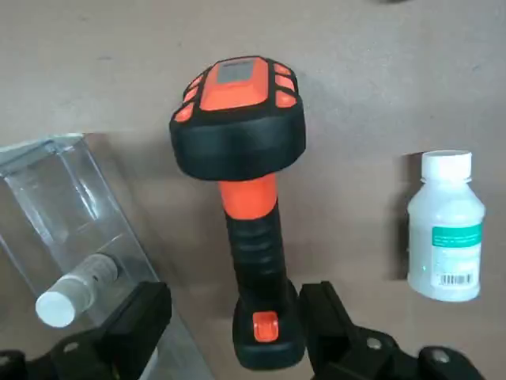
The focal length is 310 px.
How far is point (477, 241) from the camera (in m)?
0.198
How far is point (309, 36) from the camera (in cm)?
20.9
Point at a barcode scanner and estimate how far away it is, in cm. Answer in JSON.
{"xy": [238, 126], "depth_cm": 13.5}
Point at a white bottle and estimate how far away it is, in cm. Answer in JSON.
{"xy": [447, 213], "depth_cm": 19.6}
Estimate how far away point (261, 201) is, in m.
0.163
